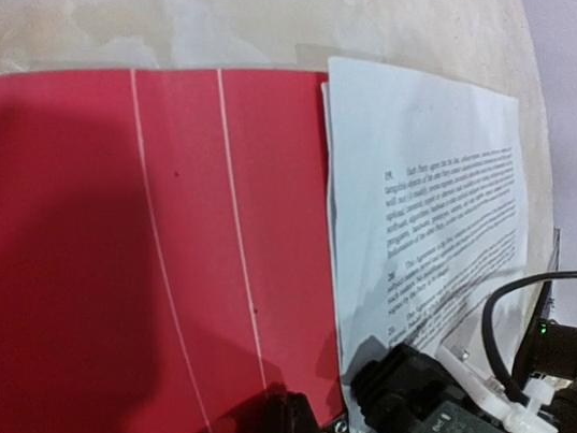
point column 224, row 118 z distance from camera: 78mm
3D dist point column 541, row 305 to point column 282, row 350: 423mm
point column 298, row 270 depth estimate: 94mm
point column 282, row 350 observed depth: 91mm
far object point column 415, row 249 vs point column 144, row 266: point column 415, row 249
